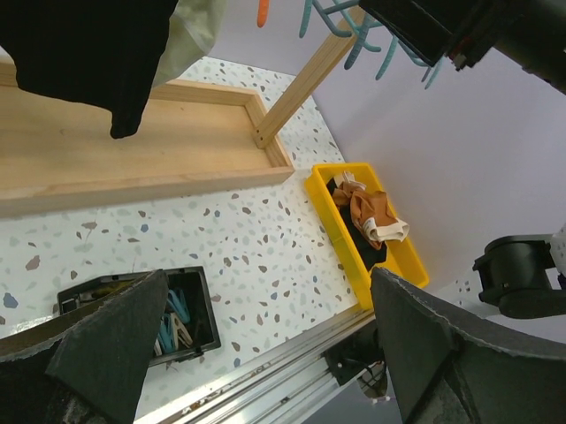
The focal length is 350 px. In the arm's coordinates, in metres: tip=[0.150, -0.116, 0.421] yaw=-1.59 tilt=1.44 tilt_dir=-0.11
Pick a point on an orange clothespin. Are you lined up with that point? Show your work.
Orange clothespin: at (263, 17)
Spot straight below the gripper: (89, 379)
Offset right in the picture ≈ -0.002 m
Offset up in the picture ≈ 0.229 m
Picture right, in the arm's axes = (cos(yaw), sin(yaw)) = (cos(-1.59), sin(-1.59)) = (-0.019, -1.000)
Picture up, in the arm's axes = (-sin(yaw), cos(yaw)) = (1.000, -0.019)
Move = offset right × picture right + offset up × picture up = -0.002 × (-0.019, -1.000) + 0.229 × (1.000, -0.019) = (0.229, -0.002) m
Goal = tip + move = (0.150, -0.116) + (0.229, -0.002) = (0.379, -0.118) m
Distance to move = √(0.229² + (-0.002)²) = 0.229 m
Lined up (within 0.02 m)? 0.229 ≥ 0.02, so no
